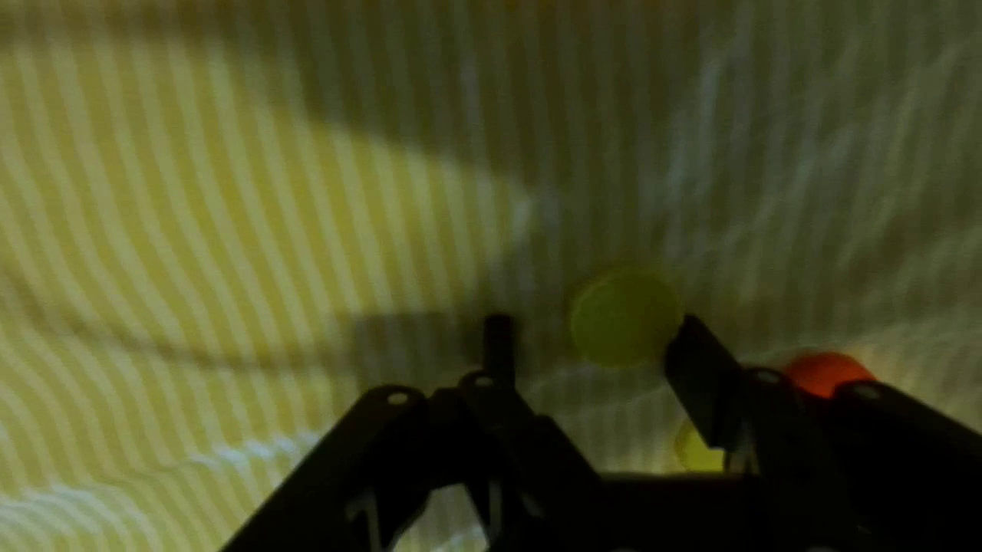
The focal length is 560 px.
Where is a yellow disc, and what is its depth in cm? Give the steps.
Position in the image: (625, 313)
Endpoints: (571, 331), (680, 304)
Apparent span = √((680 − 571)² + (331 − 304)²) = 112 px
Physical span ≈ 3.0 cm
Distance = focal length × physical span ÷ apparent span = 560 × 3.0 ÷ 112 = 15.0 cm
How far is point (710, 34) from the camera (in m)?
0.128
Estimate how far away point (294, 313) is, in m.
0.152
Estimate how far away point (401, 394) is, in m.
0.117
